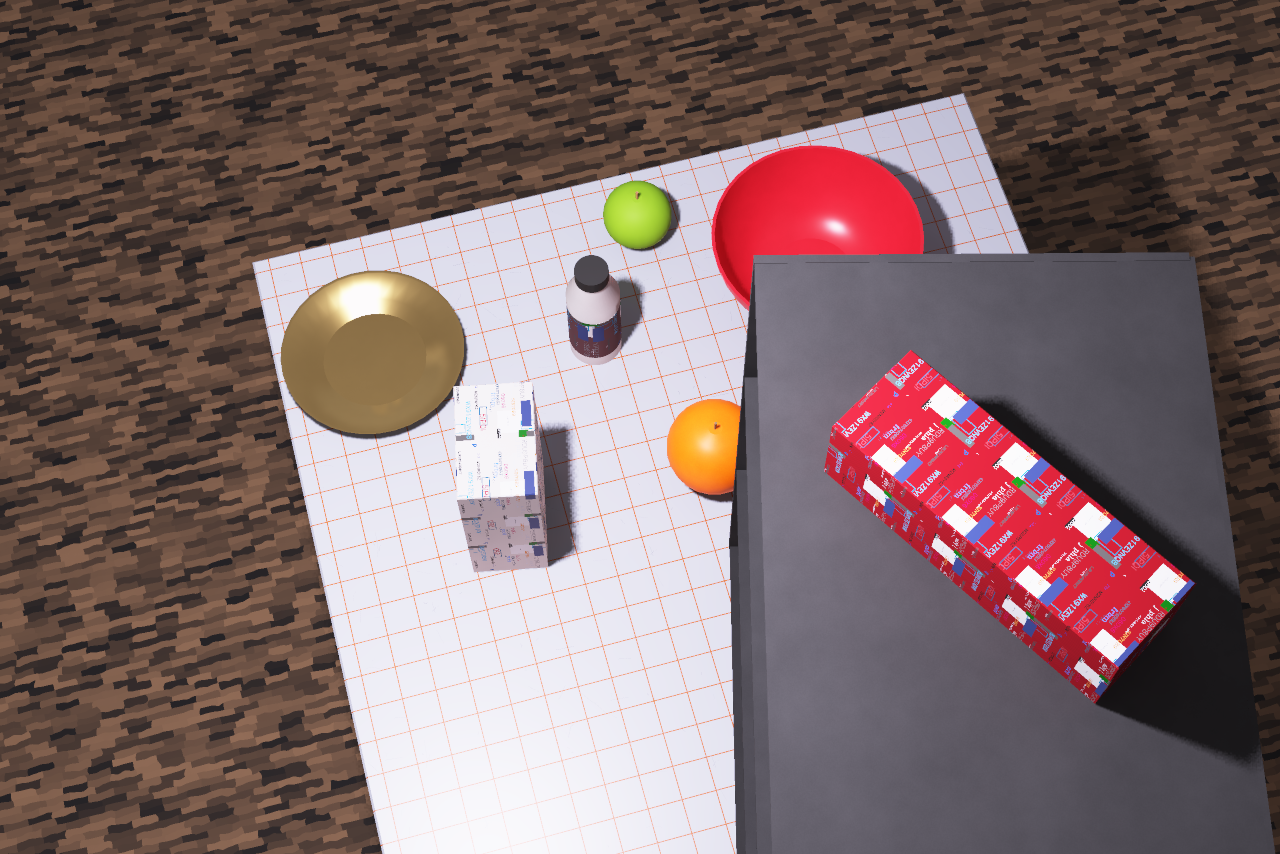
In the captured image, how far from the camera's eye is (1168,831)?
114.0cm

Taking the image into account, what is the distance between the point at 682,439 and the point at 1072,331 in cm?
51.7

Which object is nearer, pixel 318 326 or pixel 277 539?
pixel 318 326

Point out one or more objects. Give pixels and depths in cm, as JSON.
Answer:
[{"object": "bottle", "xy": [593, 312], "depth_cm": 174.6}, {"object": "box", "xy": [1005, 525], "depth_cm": 114.8}]

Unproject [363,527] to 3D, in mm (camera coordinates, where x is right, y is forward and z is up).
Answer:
(-244, 1769, -89)

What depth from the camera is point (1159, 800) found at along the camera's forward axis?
114.8 cm

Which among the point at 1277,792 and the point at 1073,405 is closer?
the point at 1073,405

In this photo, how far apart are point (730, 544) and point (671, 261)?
293mm

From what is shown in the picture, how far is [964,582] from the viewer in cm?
119.1

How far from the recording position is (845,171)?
6.090 ft

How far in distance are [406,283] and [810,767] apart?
828mm

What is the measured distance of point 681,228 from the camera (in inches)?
74.55

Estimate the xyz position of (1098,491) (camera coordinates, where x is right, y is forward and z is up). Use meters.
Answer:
(0.281, 1.228, -0.039)

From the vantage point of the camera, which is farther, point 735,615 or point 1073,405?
point 735,615

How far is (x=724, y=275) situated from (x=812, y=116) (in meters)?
0.958

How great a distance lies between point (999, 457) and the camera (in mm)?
1166

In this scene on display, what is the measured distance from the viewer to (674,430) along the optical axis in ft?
5.706

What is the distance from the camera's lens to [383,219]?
2626mm
